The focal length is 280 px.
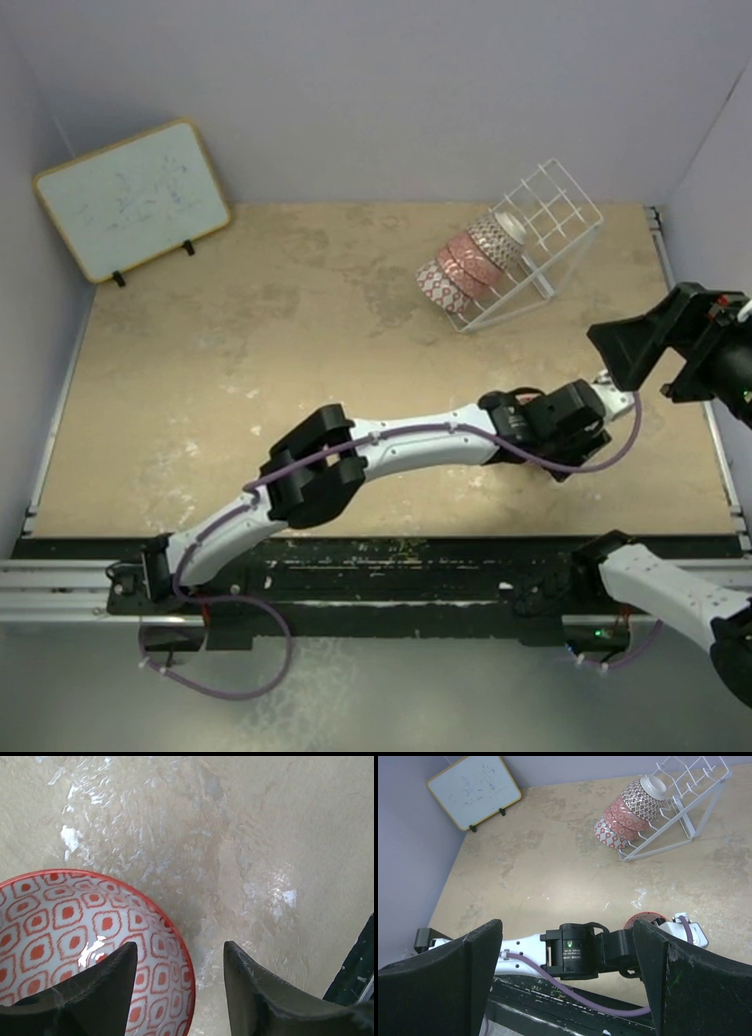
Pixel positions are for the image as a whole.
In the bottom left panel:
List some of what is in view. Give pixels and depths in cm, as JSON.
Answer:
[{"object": "red-and-white patterned ceramic bowl", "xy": [47, 935], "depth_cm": 16.5}]

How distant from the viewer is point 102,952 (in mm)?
175

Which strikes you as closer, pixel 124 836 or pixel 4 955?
pixel 4 955

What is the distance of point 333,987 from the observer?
0.652 ft

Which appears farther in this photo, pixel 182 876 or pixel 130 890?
pixel 182 876

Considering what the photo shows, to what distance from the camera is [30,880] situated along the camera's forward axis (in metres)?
0.127

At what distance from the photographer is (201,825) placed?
18.5 centimetres

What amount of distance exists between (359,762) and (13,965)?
25.3cm

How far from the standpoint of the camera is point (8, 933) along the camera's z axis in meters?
0.147

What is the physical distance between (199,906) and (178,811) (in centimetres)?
6.3

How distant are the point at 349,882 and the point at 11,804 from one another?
0.228m

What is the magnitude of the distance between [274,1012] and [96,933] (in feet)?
0.444

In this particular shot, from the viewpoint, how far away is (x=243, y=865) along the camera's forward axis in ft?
0.619

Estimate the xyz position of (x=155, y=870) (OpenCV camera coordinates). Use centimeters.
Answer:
(-2.0, -1.6, 18.5)

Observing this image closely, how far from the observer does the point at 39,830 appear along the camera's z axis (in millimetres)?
179

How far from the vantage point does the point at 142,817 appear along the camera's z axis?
18.3 cm

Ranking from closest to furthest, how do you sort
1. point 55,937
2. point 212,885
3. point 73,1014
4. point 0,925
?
point 73,1014
point 0,925
point 55,937
point 212,885

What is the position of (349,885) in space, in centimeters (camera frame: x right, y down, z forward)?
(11.5, -0.8, 19.4)
